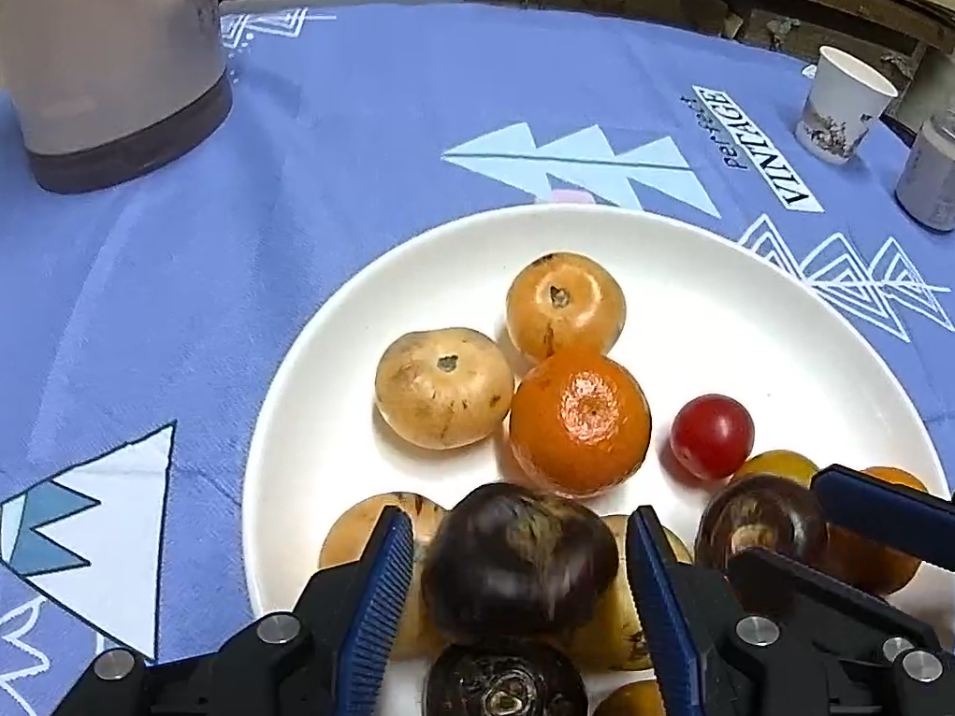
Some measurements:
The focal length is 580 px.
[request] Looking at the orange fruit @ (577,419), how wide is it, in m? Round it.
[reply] 0.04 m
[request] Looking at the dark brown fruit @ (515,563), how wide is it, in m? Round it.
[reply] 0.04 m
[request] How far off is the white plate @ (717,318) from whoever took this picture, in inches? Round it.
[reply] 10 in
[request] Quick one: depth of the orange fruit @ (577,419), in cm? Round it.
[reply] 17 cm
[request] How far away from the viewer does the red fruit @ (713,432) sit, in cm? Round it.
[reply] 19 cm
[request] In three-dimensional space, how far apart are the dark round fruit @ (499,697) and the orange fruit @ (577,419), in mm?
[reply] 82 mm
